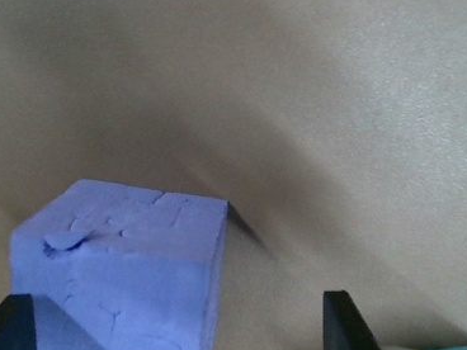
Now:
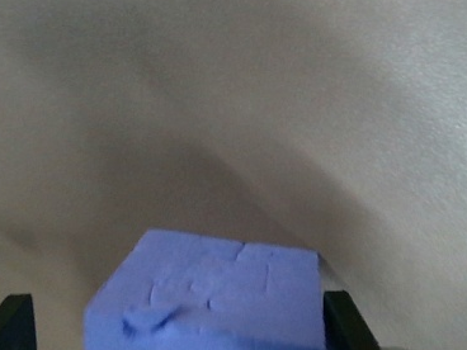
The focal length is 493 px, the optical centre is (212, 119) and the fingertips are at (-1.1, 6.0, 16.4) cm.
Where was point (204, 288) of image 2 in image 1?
[120, 222]
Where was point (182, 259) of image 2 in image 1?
[105, 201]
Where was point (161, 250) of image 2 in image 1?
[88, 194]
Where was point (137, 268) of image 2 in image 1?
[64, 205]
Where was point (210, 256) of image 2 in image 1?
[131, 200]
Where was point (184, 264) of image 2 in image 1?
[106, 204]
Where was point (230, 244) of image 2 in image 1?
[151, 192]
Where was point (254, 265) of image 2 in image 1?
[169, 208]
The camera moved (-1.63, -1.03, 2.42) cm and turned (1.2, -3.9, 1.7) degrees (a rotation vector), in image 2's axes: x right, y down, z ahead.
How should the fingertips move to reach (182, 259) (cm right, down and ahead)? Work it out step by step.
In image 1: (105, 201)
Lens distortion: small
With the camera's turn undone = (105, 201) rotated by (-1.2, 3.9, -1.7) degrees = (142, 213)
Disparity in y = 213 - 259 = -46 px
Pixels from centre = 213 - 119 = 94 px
Depth = (focal length * move down - pixels from centre * move ahead) / disparity = (493 * (-1.03) - 94 * 2.42) / (-46) = (-507.79 - 227.48) / (-46) = -735.27 / (-46) = 16.0 cm
Right of the camera = (x - centre x) * depth / focal length = (182 - 212) * 16.0 / 493 = -1.0 cm
Down from the camera = (y - centre y) * depth / focal length = (259 - 119) * 16.0 / 493 = 4.5 cm
Offset = (right, down, depth) - fingertips = (-1.0, 4.5, 16.0) - (-1.1, 6.0, 16.4) = (0.1, -1.5, -0.4) cm
Is that point where the fingertips would close? maybe
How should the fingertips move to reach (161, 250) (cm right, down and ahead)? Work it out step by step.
In image 1: (88, 194)
Lens distortion: small
With the camera's turn undone = (88, 194) rotated by (-1.2, 3.9, -1.7) degrees = (125, 207)
Disparity in y = 207 - 250 = -43 px
Pixels from centre = 207 - 119 = 88 px
Depth = (focal length * move down - pixels from centre * move ahead) / disparity = (493 * (-1.03) - 88 * 2.42) / (-43) = (-507.79 - 212.96) / (-43) = -720.75 / (-43) = 16.8 cm
Right of the camera = (x - centre x) * depth / focal length = (161 - 212) * 16.8 / 493 = -1.7 cm
Down from the camera = (y - centre y) * depth / focal length = (250 - 119) * 16.8 / 493 = 4.5 cm
Offset = (right, down, depth) - fingertips = (-1.7, 4.5, 16.8) - (-1.1, 6.0, 16.4) = (-0.6, -1.5, 0.4) cm
Is that point where the fingertips would close? maybe
